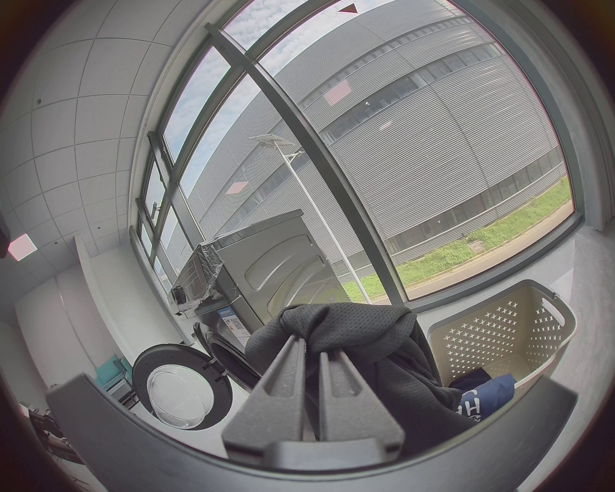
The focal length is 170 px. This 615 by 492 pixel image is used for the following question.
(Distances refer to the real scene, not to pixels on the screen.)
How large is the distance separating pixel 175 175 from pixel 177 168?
0.10m

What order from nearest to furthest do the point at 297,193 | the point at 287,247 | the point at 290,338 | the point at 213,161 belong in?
the point at 290,338, the point at 287,247, the point at 297,193, the point at 213,161

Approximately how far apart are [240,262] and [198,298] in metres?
0.13

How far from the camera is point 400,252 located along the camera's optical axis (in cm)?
86.4

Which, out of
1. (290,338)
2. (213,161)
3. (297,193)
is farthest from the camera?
(213,161)

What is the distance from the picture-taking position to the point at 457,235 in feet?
2.29

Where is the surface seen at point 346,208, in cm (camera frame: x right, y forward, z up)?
(17.9, 75.6, 17.5)

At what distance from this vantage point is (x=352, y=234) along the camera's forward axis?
2.960ft

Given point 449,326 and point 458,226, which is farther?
point 458,226

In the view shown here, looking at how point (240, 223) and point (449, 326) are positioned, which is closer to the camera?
point (449, 326)

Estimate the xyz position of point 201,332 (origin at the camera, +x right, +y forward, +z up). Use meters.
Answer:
(-0.378, 0.487, -0.309)

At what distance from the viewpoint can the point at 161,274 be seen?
2.74m

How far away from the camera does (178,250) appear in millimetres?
1963

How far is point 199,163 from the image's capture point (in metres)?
1.28

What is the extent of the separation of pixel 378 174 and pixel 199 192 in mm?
1557

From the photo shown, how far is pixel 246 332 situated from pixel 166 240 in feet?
9.05

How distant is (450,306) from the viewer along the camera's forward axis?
0.71 metres

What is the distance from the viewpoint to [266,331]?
0.300 ft

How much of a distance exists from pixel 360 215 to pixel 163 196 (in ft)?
7.89

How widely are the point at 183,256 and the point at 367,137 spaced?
243.4cm

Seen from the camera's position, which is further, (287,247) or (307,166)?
(307,166)

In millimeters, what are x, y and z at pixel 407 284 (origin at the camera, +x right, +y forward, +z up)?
(601, 898, -232)

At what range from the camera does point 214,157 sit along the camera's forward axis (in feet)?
3.85
